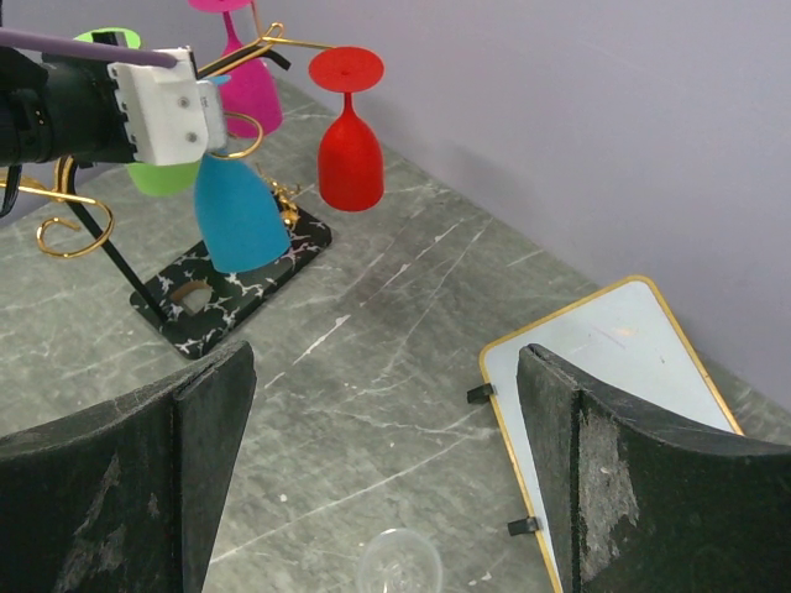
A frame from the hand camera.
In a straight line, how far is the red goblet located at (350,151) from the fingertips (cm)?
43.0
